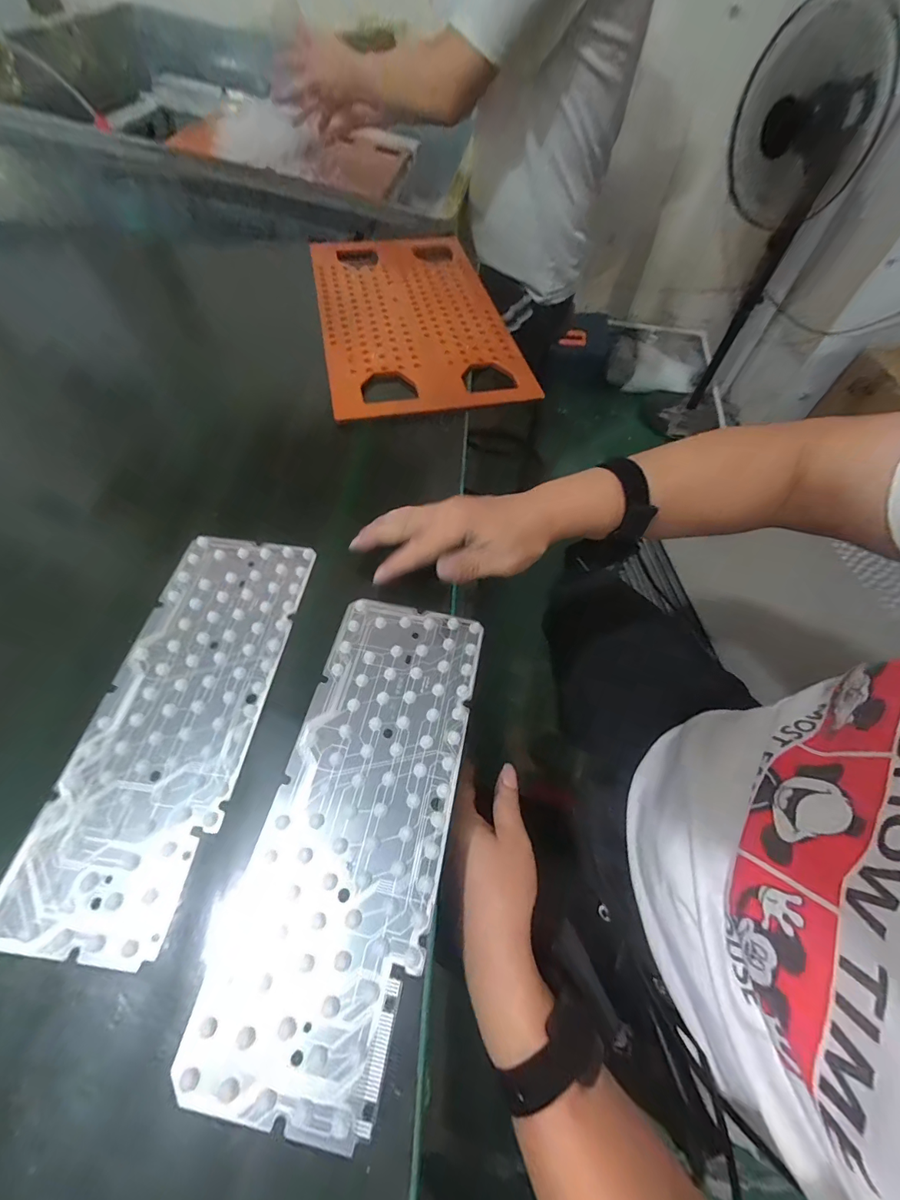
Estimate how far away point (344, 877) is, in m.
0.276
